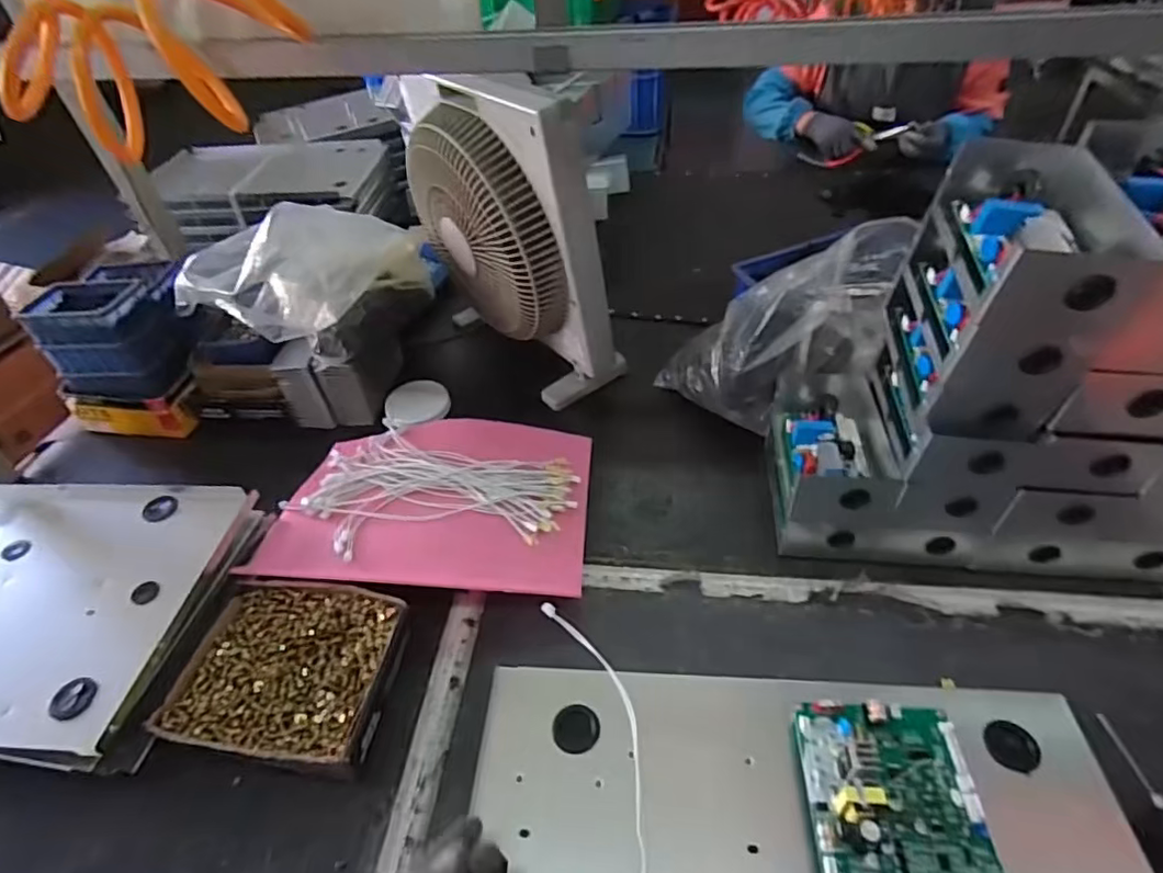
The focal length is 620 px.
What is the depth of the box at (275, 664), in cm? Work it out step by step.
Edges: (178, 676), (379, 719)
Physical size ≈ 20.8 cm
Size in the image = √((379 - 178)² + (719 - 676)²) = 206 px
Distance from the camera = focal length · physical size / size in the image = 620 · 20.8 / 206 = 62.6 cm
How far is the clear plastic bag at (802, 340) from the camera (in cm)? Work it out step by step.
Edges: (672, 390), (917, 221)
Physical size ≈ 38.0 cm
Size in the image = √((917 - 672)² + (390 - 221)²) = 298 px
Distance from the camera = focal length · physical size / size in the image = 620 · 38.0 / 298 = 79.1 cm
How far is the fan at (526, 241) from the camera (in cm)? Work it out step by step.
Edges: (522, 74), (551, 409)
Physical size ≈ 47.9 cm
Size in the image = √((551 - 522)² + (409 - 74)²) = 336 px
Distance from the camera = focal length · physical size / size in the image = 620 · 47.9 / 336 = 88.4 cm
